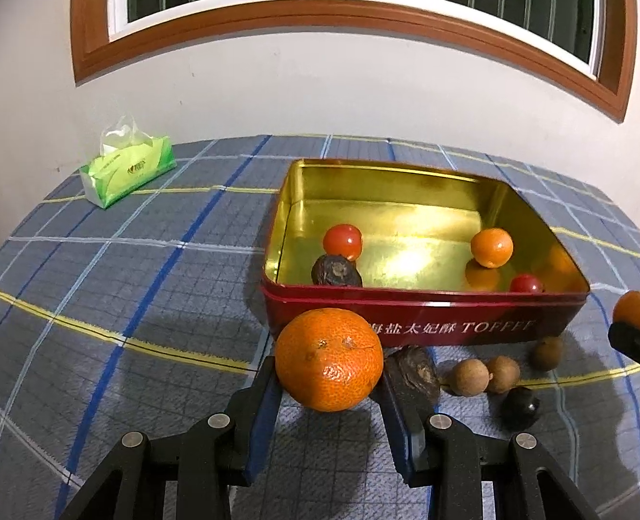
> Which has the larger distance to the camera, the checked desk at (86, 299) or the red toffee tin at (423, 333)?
the checked desk
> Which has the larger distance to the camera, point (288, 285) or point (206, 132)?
point (206, 132)
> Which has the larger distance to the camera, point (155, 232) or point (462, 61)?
point (462, 61)
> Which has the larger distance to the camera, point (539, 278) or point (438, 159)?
point (438, 159)
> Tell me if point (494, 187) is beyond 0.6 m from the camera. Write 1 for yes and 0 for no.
0
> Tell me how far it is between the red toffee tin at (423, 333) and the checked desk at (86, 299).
roughly 0.273 m
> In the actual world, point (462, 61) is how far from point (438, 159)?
roughly 0.297 m
